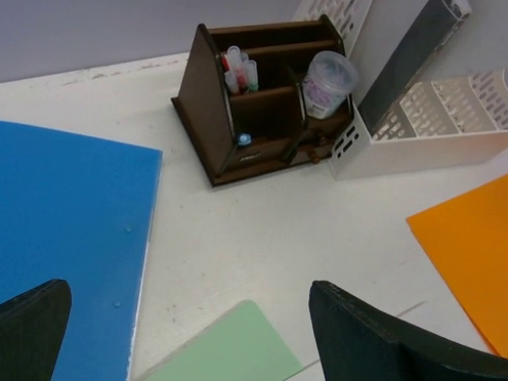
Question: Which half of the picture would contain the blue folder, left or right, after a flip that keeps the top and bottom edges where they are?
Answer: right

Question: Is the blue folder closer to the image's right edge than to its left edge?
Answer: no

